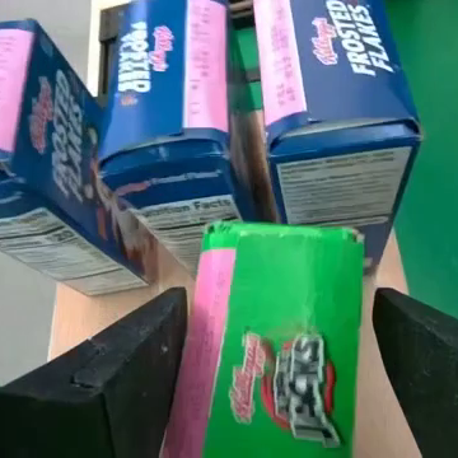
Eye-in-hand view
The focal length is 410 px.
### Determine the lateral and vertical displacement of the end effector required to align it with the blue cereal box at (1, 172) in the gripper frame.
8.7 cm left, 2.9 cm up

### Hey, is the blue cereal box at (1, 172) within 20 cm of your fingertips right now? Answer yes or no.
yes

